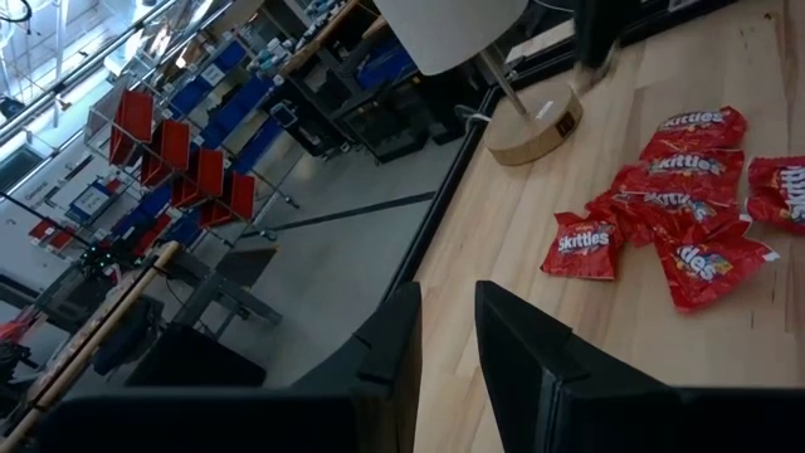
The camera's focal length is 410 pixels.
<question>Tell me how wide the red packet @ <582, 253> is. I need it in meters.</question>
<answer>approx. 0.064 metres</answer>
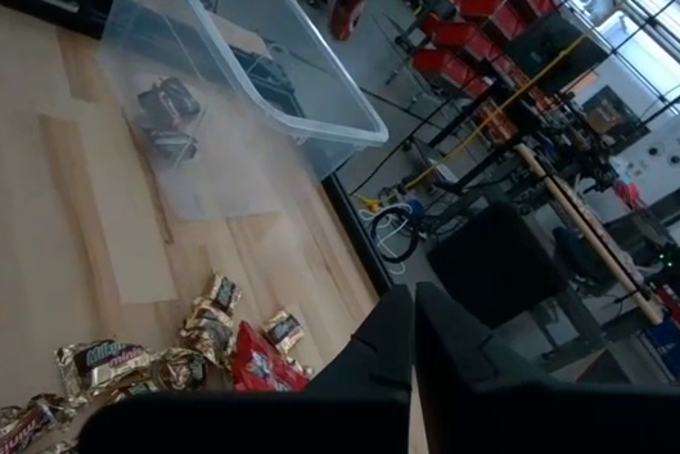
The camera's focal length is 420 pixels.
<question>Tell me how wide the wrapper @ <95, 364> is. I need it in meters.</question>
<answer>approx. 0.029 metres</answer>
